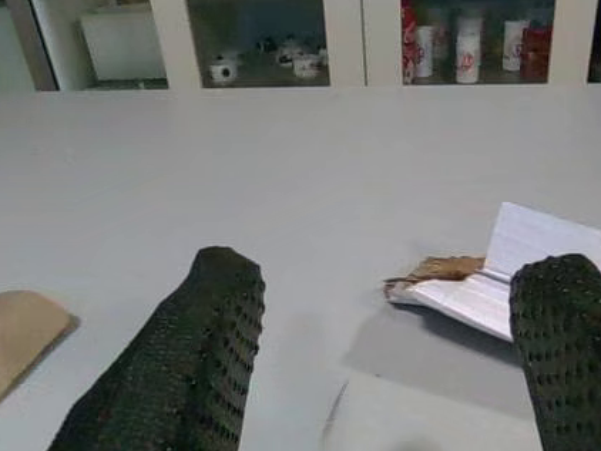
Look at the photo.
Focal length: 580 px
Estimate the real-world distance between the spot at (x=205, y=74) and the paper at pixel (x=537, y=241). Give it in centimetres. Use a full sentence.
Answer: In the real scene, the spot at (x=205, y=74) and the paper at pixel (x=537, y=241) are separated by 85.3 centimetres, point to point.
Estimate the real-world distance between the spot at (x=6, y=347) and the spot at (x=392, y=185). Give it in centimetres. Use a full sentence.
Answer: In the real scene, the spot at (x=6, y=347) and the spot at (x=392, y=185) are separated by 22.1 centimetres, point to point.
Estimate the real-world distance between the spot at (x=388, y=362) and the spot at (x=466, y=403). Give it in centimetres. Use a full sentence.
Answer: In the real scene, the spot at (x=388, y=362) and the spot at (x=466, y=403) are separated by 3.5 centimetres, point to point.
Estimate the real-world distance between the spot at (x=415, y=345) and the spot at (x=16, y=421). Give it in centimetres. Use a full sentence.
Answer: In the real scene, the spot at (x=415, y=345) and the spot at (x=16, y=421) are separated by 15.5 centimetres, point to point.
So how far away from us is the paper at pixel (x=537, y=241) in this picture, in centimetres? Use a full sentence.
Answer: The paper at pixel (x=537, y=241) is at a depth of 23.7 centimetres.
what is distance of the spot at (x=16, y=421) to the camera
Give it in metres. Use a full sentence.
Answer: Measured from the camera, the spot at (x=16, y=421) is 0.227 metres away.
